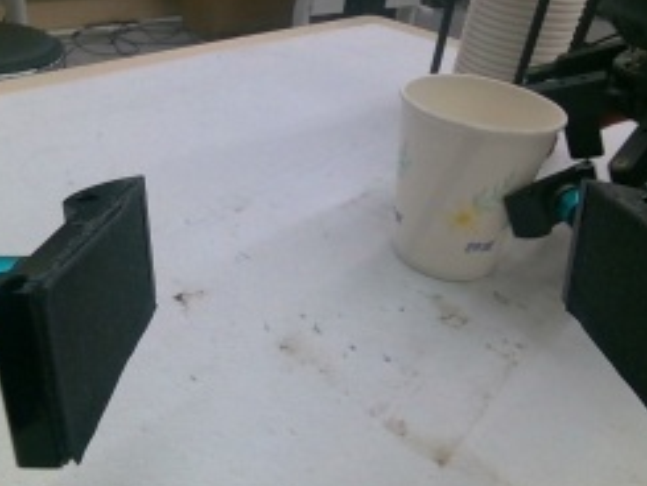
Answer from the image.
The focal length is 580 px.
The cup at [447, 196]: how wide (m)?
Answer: 0.055
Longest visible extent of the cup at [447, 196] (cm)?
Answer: 9.8
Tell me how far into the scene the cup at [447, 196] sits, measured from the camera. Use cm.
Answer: 25.0
